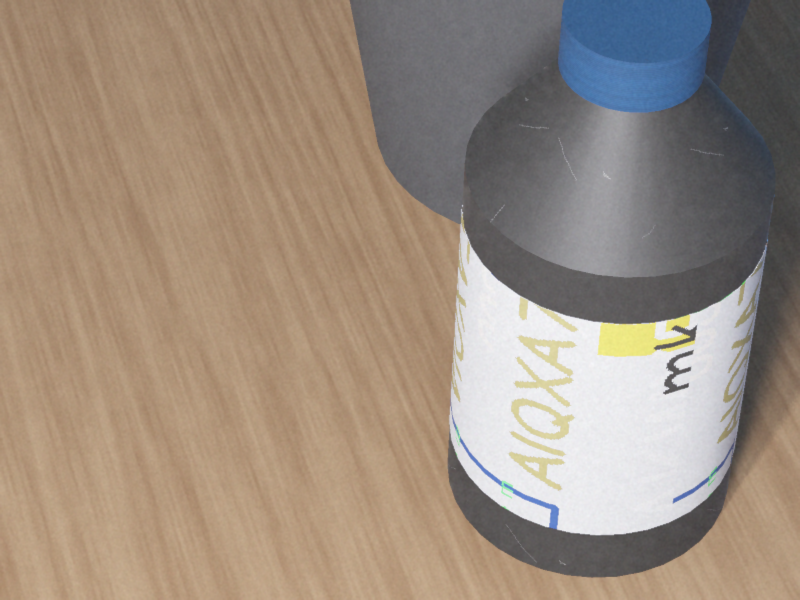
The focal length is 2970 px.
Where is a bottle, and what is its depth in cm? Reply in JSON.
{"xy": [607, 296], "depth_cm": 60.5}
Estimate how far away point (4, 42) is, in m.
0.79
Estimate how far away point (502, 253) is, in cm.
61.3
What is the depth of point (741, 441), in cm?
69.9
